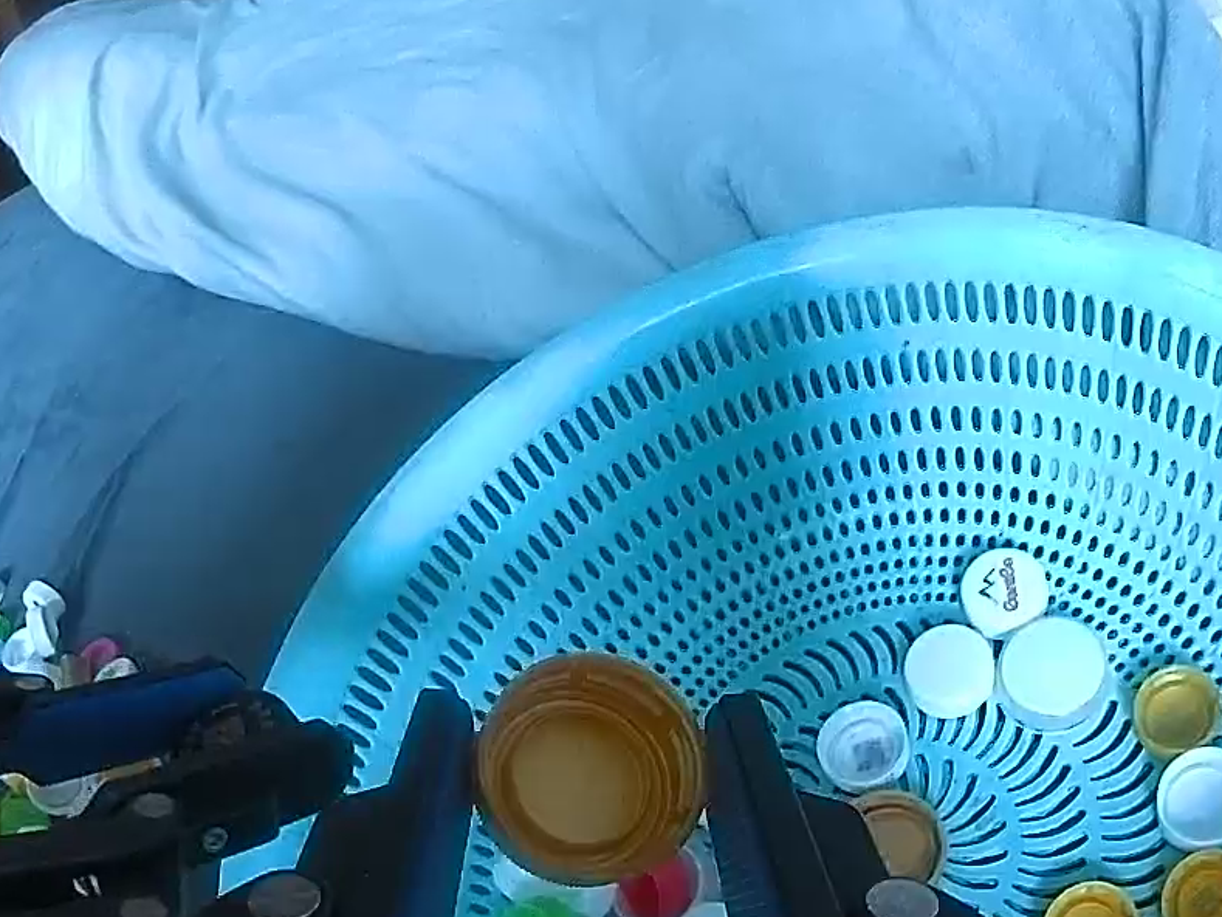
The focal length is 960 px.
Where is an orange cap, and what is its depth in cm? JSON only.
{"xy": [589, 767], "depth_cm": 11.3}
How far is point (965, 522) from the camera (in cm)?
33.2
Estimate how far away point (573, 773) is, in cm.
11.3
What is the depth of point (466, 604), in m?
0.32
